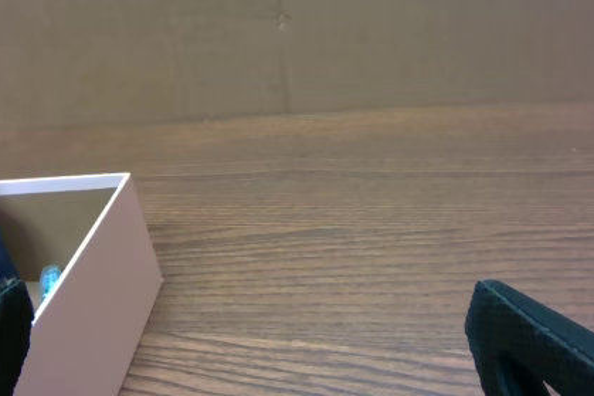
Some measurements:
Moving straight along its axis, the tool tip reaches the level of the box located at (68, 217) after 8.9 inches.
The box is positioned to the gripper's left.
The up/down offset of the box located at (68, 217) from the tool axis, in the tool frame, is 5.2 inches down.
